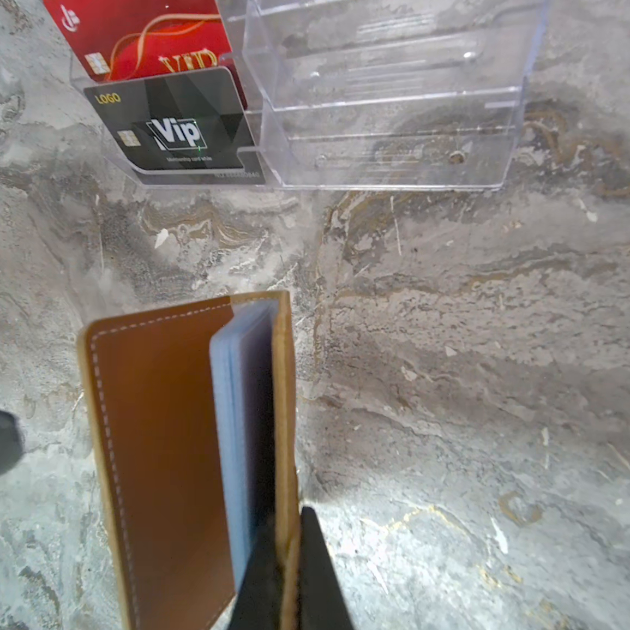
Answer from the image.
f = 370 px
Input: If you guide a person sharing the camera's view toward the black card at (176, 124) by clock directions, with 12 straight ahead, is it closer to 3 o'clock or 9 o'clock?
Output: 9 o'clock
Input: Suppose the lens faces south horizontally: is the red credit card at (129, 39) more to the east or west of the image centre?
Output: East
